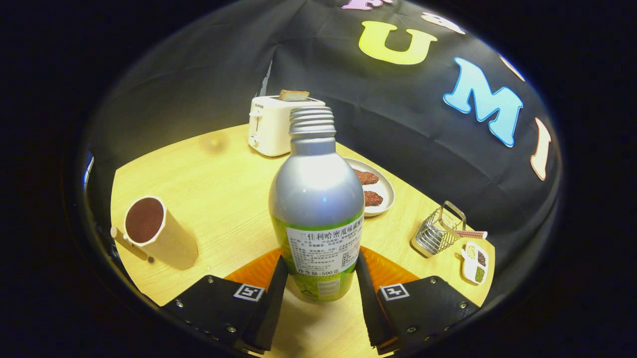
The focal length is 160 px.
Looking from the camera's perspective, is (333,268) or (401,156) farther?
(401,156)

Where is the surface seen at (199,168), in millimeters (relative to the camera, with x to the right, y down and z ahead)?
(-340, -55, 353)

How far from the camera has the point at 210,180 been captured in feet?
1.060

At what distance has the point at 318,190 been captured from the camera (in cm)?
8.1

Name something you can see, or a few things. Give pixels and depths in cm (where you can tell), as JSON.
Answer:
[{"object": "white toaster", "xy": [271, 124], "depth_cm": 35.2}, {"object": "small compartment dish", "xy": [475, 262]}, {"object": "silver bottle", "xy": [316, 199], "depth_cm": 8.0}, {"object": "wooden table", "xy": [219, 184], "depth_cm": 31.9}, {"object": "plate", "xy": [386, 199], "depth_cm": 33.8}, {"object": "pale cup", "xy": [155, 238]}]

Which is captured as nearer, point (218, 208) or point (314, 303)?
point (314, 303)

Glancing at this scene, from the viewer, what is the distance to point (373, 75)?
1.453ft

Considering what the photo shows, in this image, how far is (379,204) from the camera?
0.324 meters

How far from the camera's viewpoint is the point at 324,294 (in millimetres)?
113

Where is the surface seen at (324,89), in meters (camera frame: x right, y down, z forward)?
(0.006, -0.476, 0.590)

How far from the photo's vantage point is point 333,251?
0.091m

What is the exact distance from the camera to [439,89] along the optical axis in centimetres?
32.9

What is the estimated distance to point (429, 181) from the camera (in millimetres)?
497

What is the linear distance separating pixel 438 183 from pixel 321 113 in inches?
22.34

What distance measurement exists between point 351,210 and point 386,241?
23.6 centimetres

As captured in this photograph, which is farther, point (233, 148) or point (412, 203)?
point (233, 148)

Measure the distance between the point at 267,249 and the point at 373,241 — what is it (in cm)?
18.3

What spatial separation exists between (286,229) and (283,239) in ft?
0.041
